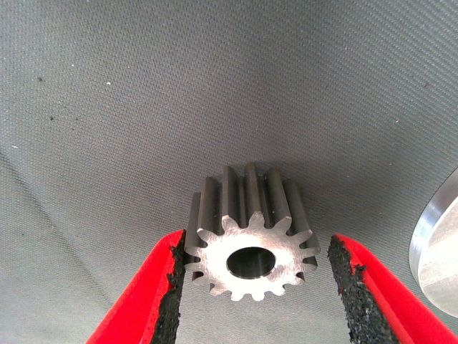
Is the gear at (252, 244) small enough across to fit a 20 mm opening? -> Nope.
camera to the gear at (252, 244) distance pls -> Around 7.9 cm.
